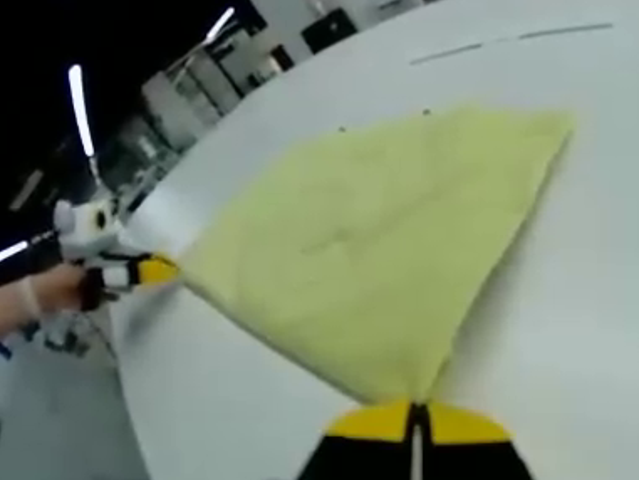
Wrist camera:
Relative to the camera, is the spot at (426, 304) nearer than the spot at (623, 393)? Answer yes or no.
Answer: No
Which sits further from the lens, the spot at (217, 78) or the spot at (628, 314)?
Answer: The spot at (217, 78)
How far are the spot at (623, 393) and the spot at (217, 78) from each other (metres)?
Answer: 6.189 metres
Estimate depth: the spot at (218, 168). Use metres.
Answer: 0.717 metres
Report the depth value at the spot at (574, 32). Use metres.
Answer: 0.256 metres
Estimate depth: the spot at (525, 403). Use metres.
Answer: 0.094 metres
